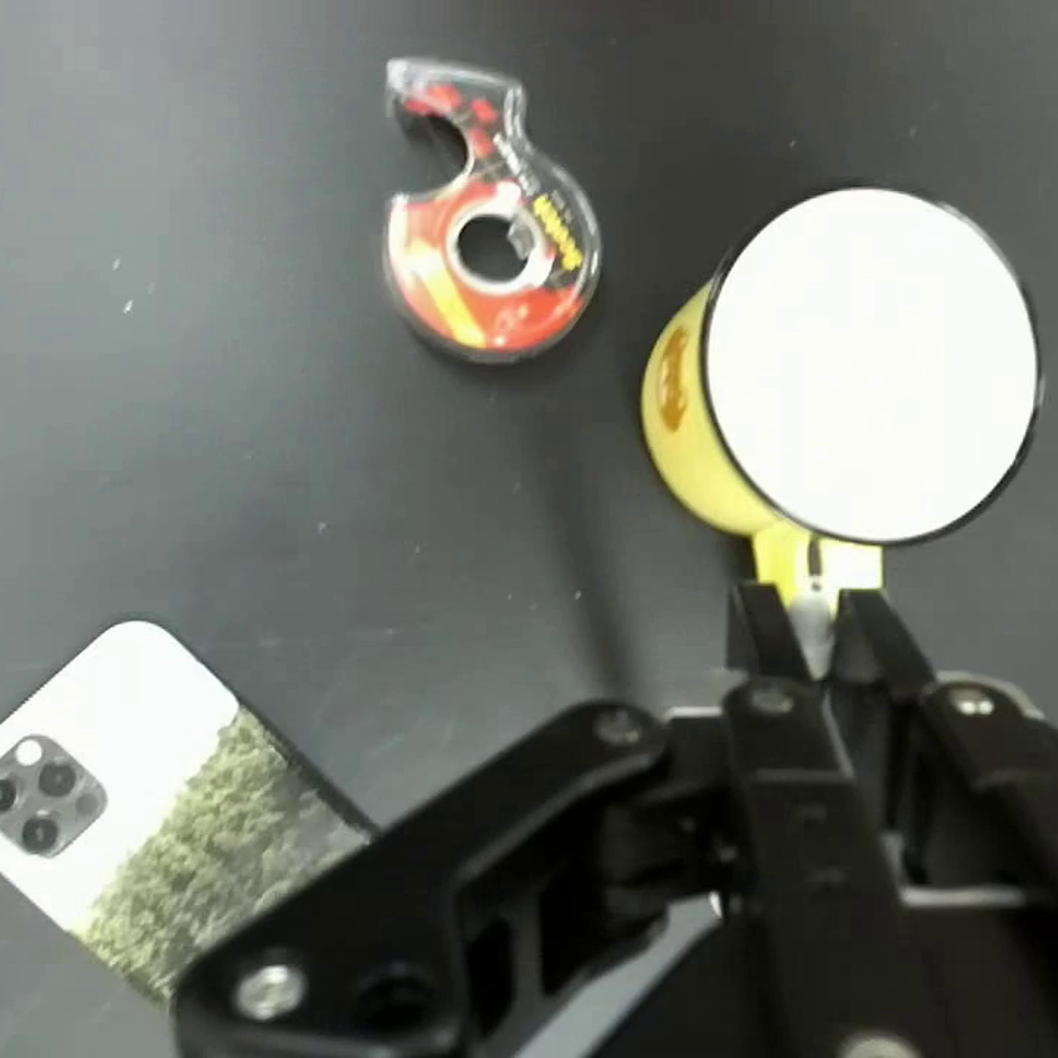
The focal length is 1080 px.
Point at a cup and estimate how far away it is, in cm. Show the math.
Location: (841, 379)
Edge pixels: (725, 260), (977, 512)
Size in the image = sqrt((977 - 725)^2 + (512 - 260)^2) = 356 px
Actual size ≈ 9.3 cm
Depth = focal length * actual size / size in the image = 1080 * 9.3 / 356 = 28.2 cm
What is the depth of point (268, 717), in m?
0.322
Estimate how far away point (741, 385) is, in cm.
26.8
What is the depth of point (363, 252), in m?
0.334
